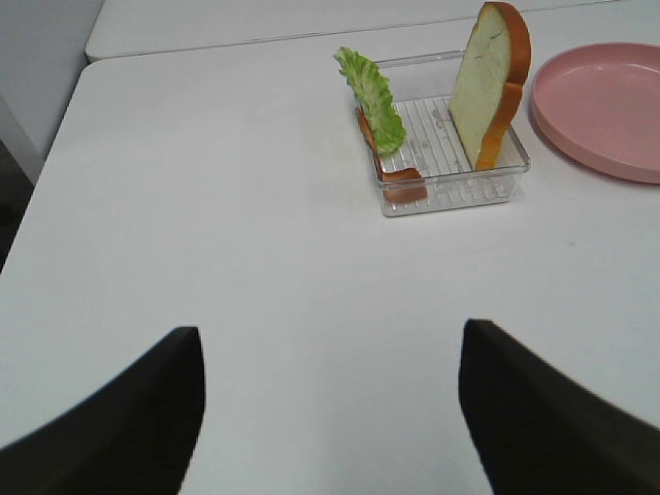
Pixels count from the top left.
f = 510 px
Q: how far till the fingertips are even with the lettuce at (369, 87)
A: Around 41.4 centimeters
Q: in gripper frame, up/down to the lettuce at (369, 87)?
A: 2.1 centimeters up
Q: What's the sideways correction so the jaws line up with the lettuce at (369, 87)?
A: 4.7 centimeters to the right
